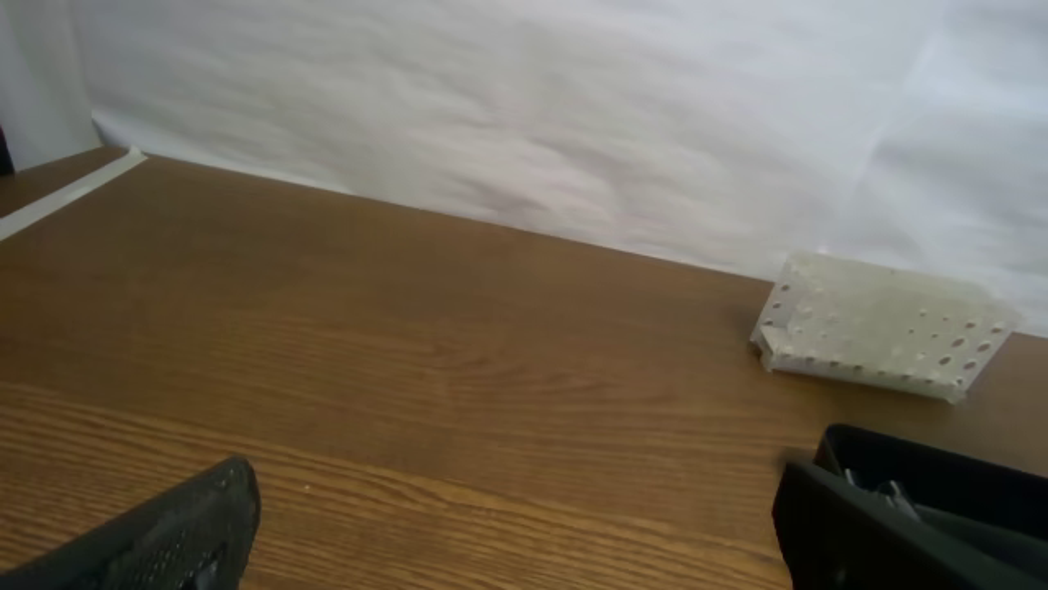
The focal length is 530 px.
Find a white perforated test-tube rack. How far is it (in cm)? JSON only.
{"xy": [871, 325], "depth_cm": 43.9}
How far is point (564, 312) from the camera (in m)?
0.49
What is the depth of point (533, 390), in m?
0.39
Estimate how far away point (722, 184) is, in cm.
58.4
